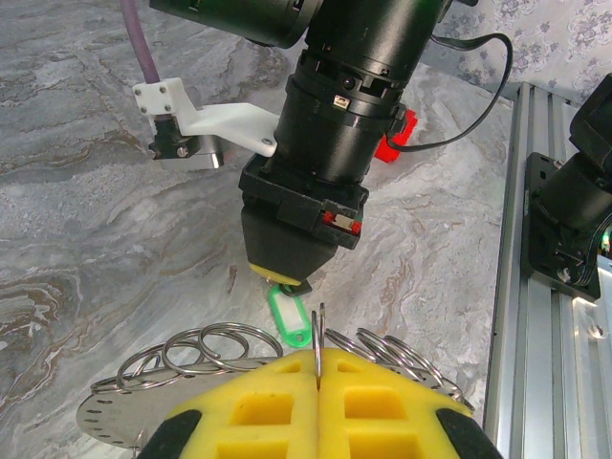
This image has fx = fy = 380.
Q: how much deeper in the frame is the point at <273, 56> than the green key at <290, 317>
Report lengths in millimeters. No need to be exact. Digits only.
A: 221
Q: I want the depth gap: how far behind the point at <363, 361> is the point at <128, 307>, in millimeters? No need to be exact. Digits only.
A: 162
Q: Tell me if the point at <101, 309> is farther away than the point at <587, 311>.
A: No
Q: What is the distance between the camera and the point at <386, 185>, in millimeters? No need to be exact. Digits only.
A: 372
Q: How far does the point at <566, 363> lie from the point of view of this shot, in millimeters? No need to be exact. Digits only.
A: 289
